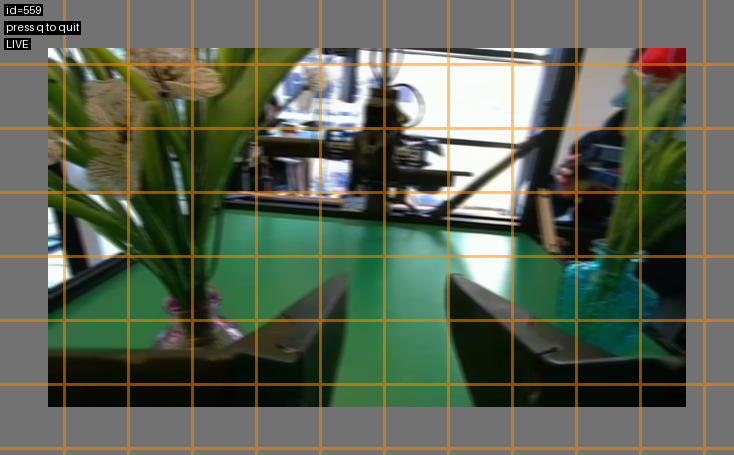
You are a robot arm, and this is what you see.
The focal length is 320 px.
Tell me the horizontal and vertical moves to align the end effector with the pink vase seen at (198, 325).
0.106 metres to the left and 0.056 metres down
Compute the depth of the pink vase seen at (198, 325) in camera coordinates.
0.179 metres
